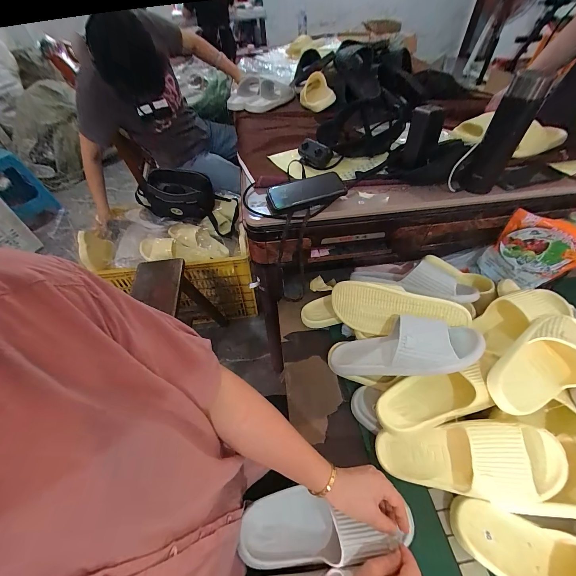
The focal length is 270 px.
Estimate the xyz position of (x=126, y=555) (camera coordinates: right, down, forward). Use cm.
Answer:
(-11.9, 19.7, 20.0)

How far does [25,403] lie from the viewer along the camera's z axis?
176 millimetres

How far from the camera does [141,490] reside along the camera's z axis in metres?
0.223

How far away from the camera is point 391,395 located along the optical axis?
1.593ft

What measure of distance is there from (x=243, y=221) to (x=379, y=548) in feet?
1.941

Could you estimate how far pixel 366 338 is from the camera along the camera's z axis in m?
0.579

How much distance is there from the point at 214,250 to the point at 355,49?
96.7 cm

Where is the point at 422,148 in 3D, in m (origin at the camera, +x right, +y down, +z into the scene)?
(0.324, -0.337, 0.654)

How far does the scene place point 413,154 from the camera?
66.5 cm

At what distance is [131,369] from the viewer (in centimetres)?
24.3

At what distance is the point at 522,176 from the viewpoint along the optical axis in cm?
74.2

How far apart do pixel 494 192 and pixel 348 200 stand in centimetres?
33.6

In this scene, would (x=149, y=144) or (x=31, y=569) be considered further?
(x=149, y=144)

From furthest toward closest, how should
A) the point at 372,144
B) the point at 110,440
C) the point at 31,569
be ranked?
1. the point at 372,144
2. the point at 110,440
3. the point at 31,569

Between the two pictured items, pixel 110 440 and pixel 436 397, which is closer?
pixel 110 440

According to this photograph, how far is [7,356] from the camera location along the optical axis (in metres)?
0.174

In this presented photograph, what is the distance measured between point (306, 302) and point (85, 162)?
1148 mm

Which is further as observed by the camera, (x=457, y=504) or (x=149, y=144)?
(x=149, y=144)

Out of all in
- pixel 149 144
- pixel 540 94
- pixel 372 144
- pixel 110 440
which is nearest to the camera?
pixel 110 440

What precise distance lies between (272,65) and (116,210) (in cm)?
122.8

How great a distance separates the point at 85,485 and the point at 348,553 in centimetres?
37.1

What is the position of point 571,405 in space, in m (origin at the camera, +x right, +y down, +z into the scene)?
(0.446, 0.185, 0.428)

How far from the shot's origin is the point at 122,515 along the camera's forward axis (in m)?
0.205
